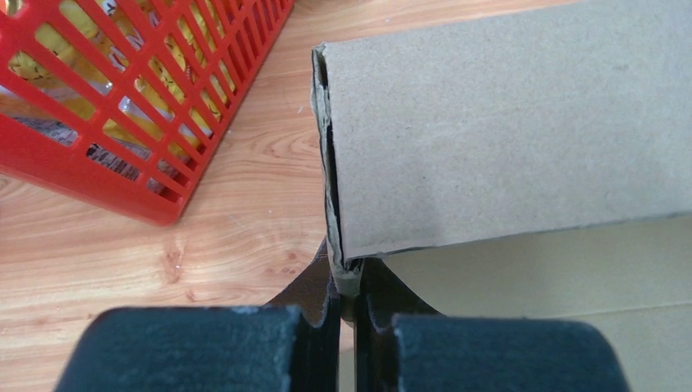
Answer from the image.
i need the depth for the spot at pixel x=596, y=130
73mm
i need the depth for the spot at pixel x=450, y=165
74mm
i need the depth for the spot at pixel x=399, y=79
83mm
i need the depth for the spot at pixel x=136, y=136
200mm
